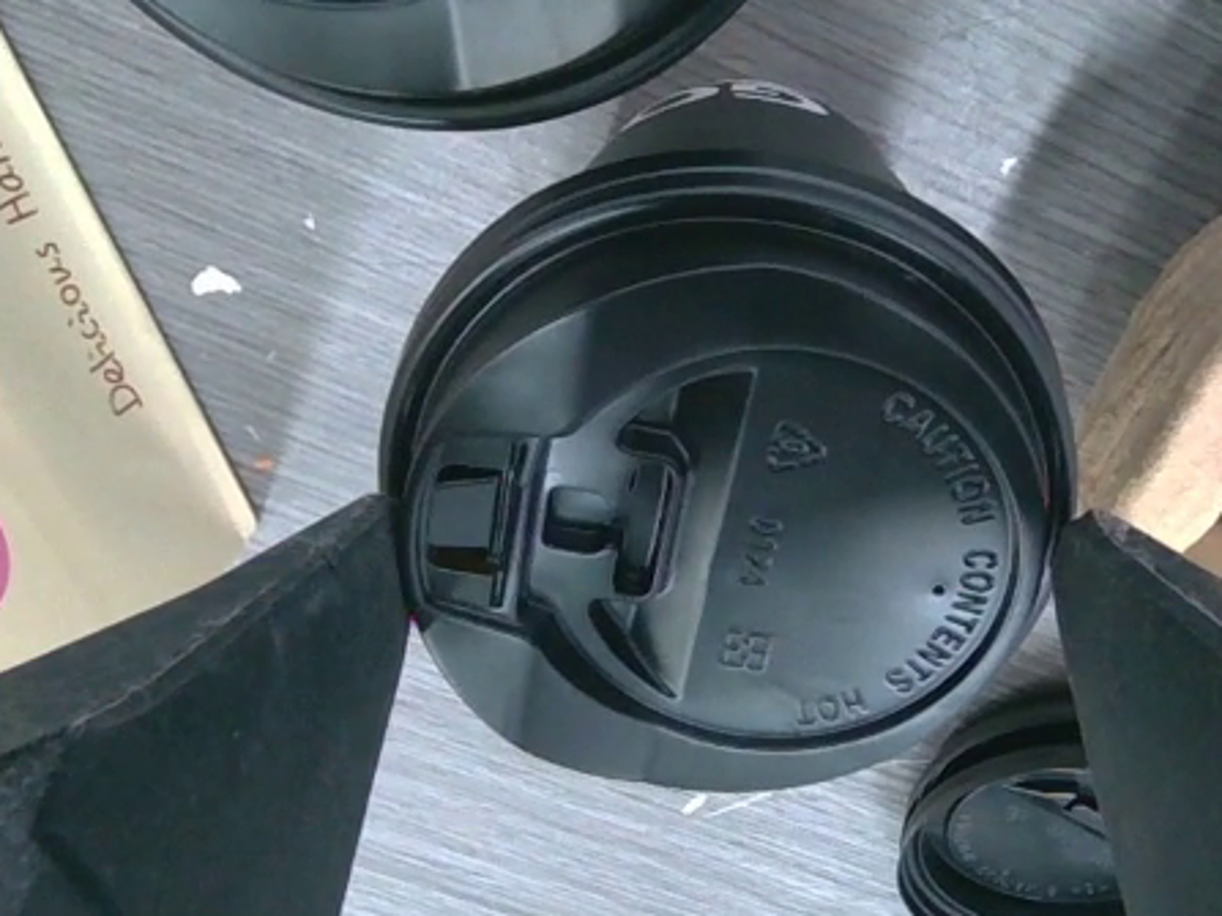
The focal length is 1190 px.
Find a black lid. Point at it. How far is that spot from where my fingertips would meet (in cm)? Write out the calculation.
Where the fingertips would meet: pixel (729, 525), depth: about 14.9 cm
Black lid: pixel (731, 449), depth: about 13.4 cm
Ahead = object depth - fingertip depth = 13.4 - 14.9 = -1.5 cm
Right of the fingertips: about 0.0 cm
Down from the fingertips: about -1.0 cm
Straight-line distance = sqrt(ahead^2 + right^2 + down^2) = sqrt((-1.5)^2 + 0.0^2 + (-1.0)^2) = 1.8 cm
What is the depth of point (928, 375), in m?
0.131
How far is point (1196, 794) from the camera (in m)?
0.100
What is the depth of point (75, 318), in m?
0.242
